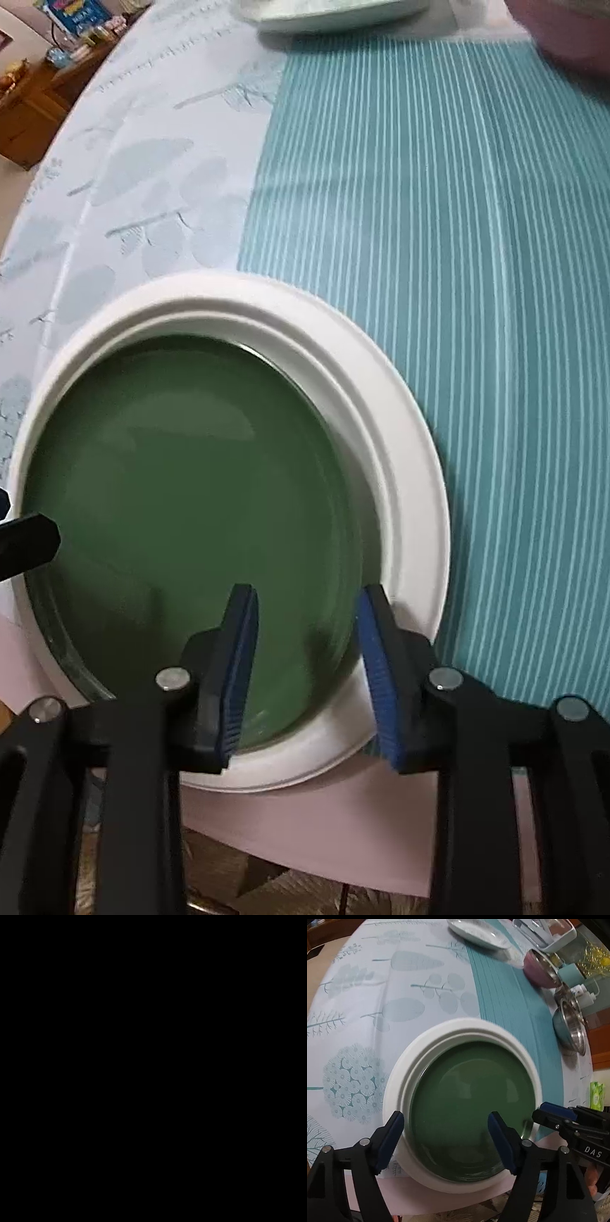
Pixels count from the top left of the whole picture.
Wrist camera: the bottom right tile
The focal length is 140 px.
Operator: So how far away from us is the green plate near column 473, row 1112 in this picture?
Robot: 16 cm
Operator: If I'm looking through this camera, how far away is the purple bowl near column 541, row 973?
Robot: 23 cm
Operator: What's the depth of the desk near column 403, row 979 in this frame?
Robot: 16 cm
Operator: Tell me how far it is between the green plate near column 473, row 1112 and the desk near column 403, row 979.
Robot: 20 cm
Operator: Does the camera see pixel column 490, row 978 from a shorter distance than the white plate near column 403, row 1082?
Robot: No
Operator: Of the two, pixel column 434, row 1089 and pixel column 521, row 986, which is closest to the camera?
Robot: Pixel column 434, row 1089
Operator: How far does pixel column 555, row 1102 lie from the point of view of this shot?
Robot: 25 cm
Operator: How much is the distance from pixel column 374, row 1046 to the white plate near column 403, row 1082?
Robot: 6 cm
